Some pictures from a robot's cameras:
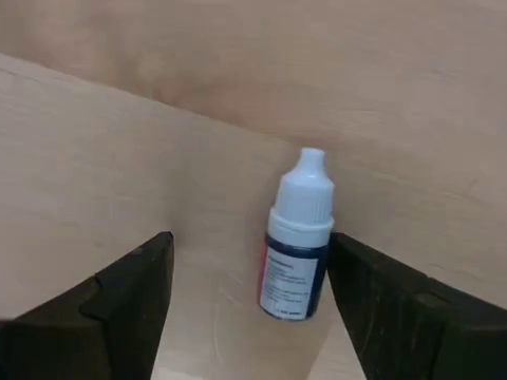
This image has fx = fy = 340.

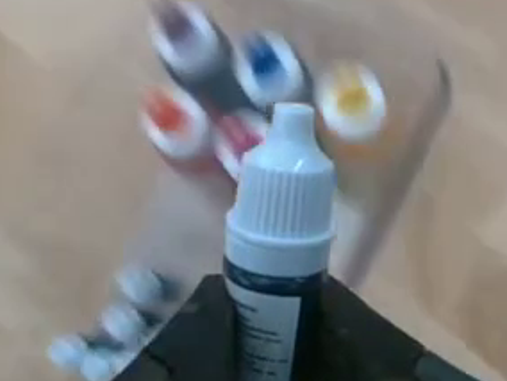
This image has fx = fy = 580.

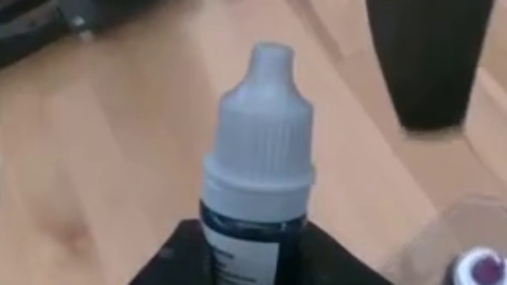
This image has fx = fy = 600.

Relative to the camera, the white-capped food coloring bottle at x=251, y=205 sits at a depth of 9 centimeters.
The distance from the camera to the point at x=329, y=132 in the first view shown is 10 centimeters.
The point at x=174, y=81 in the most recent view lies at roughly 51 centimeters from the camera.
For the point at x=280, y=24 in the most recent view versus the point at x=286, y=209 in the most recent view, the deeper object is the point at x=280, y=24 in the most recent view.
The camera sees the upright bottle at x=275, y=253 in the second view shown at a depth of 9 centimeters.
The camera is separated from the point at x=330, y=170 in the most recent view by 45 centimeters.
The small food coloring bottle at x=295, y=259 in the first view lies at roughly 9 centimeters from the camera.
